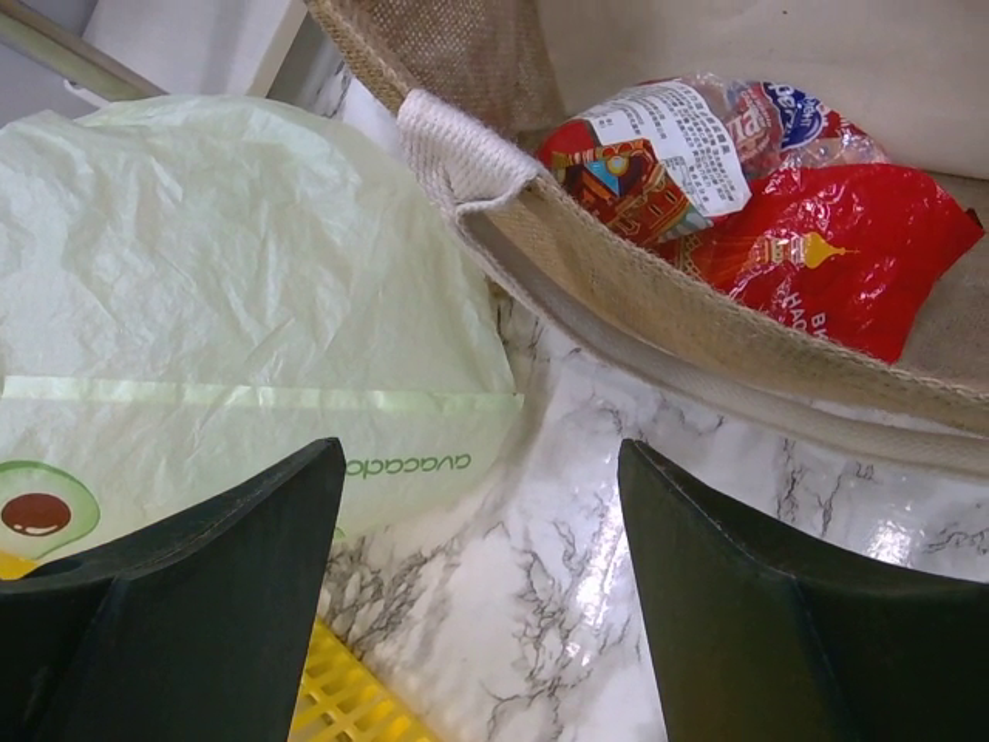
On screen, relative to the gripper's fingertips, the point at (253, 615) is lower.
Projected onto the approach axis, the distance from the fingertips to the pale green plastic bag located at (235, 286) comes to 5.0 in.
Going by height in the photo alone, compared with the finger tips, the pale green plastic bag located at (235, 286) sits higher.
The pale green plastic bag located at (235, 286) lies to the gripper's left.
